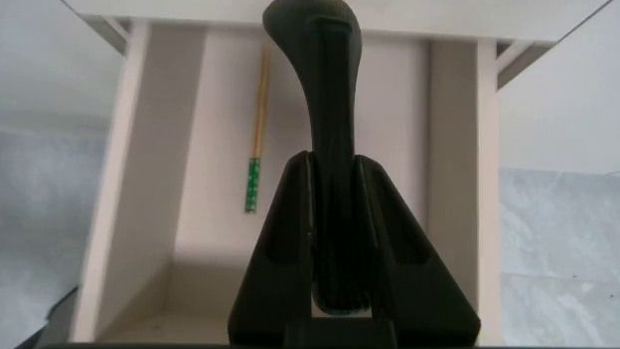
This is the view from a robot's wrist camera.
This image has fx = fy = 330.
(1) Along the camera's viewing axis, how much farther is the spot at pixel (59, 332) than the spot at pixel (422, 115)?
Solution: 85 millimeters
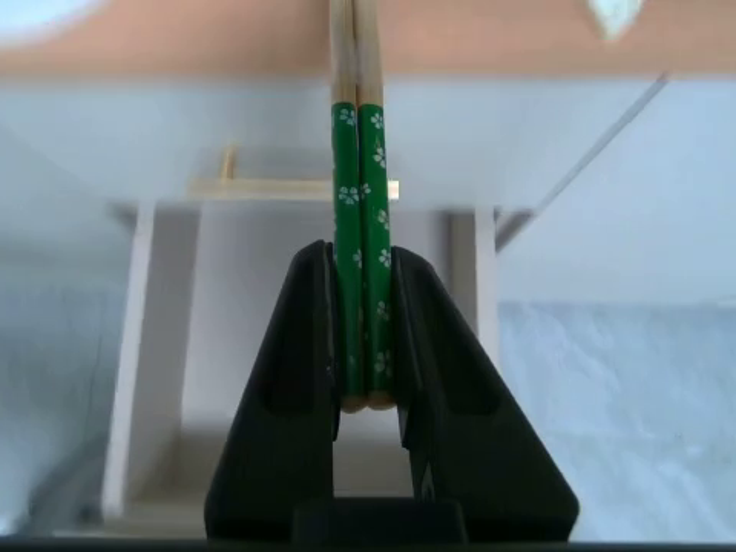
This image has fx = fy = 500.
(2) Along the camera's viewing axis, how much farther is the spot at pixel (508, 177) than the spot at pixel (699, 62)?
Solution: 131 millimeters
